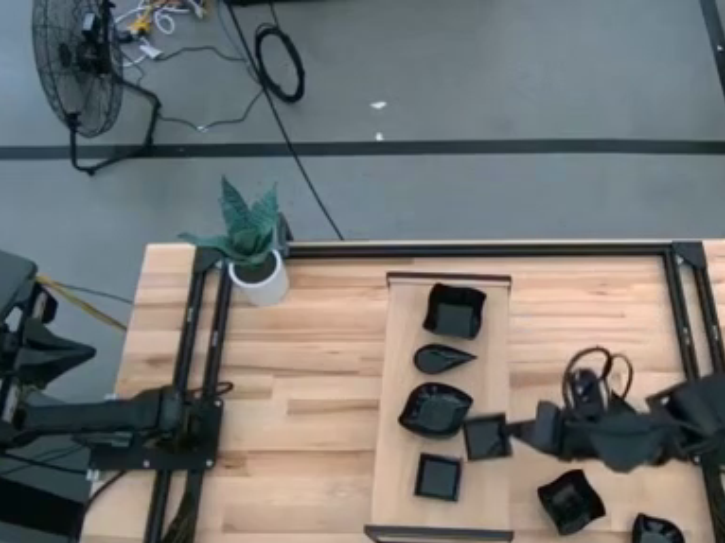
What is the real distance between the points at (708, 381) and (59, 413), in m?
0.921
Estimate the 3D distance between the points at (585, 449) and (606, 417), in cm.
4.7
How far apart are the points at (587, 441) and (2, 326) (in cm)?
69.8
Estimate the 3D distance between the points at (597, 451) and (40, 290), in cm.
70.9
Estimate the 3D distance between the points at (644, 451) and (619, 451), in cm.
2.5
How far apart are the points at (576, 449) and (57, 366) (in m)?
0.625
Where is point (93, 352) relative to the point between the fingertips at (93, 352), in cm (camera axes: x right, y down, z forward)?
-0.1, 0.0, 0.1
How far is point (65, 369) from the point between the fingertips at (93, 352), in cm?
3.9
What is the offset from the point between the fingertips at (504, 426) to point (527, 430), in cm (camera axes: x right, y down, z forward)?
2.6, 0.1, -3.0
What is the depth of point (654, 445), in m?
0.627
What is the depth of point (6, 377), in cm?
67.5
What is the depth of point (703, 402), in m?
0.681
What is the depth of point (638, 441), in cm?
63.5
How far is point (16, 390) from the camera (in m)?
0.687
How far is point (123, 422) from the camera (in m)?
0.912
